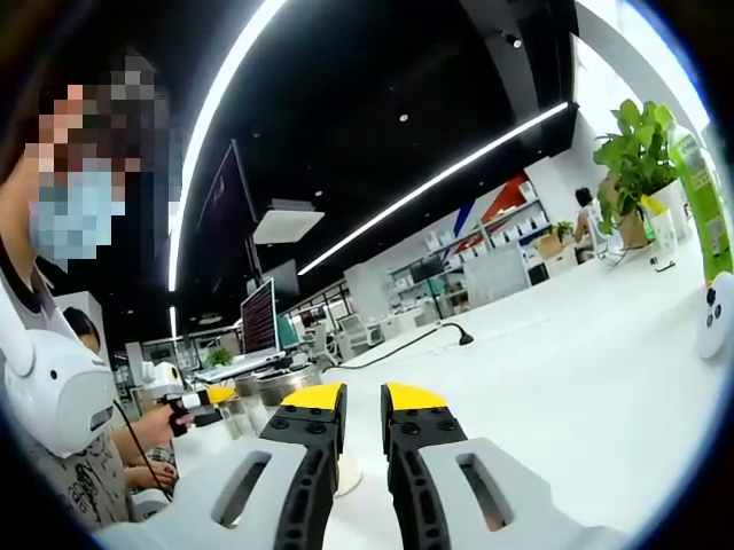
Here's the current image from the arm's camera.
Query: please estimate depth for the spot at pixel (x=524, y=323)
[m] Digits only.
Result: 0.444
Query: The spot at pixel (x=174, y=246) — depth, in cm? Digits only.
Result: 251.7
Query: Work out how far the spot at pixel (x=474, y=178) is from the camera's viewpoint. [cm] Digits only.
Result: 438.8
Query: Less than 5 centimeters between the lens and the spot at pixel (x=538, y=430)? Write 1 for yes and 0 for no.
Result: 0
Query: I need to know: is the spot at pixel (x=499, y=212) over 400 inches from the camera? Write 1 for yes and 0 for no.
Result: 0
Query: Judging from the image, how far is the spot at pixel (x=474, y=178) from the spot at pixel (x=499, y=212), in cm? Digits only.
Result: 90.3
